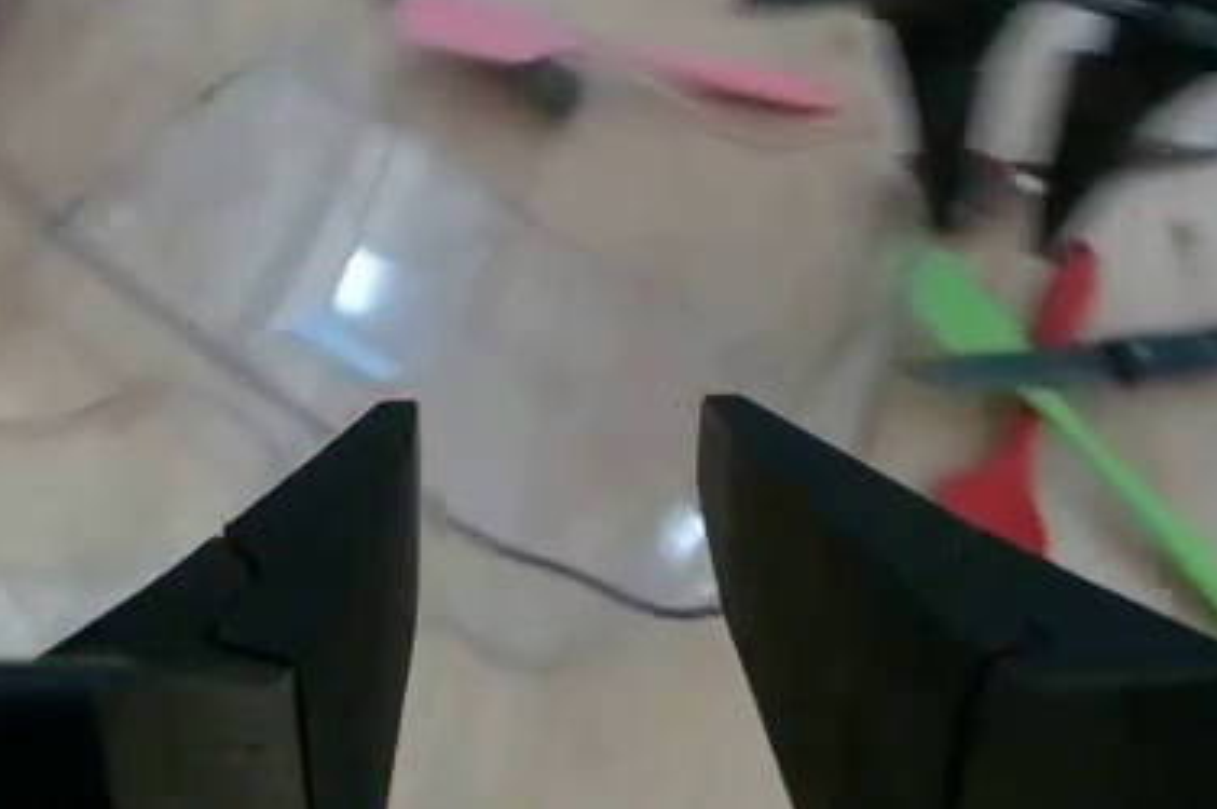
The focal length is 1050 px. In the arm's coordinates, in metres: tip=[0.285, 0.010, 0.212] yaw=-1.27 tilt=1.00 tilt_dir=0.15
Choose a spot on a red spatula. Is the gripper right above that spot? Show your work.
Red spatula: pixel (988, 496)
Where the gripper would land: (305, 791)
Error right in the image ≈ 0.225 m
Error up in the image ≈ 0.096 m
Image right, in the arm's axes = (cos(yaw), sin(yaw)) = (cos(-1.27), sin(-1.27)) = (0.296, -0.955)
Image up, in the arm's axes = (-sin(yaw), cos(yaw)) = (0.955, 0.296)
Move = error right × image right + error up × image up = 0.225 × (0.296, -0.955) + 0.096 × (0.955, 0.296) = (0.158, -0.186) m
Goal = tip + move = (0.285, 0.010) + (0.158, -0.186) = (0.443, -0.176) m
Distance to move = √(0.158² + (-0.186)²) = 0.244 m
Lined up (within 0.02 m)? 0.244 ≥ 0.02, so no
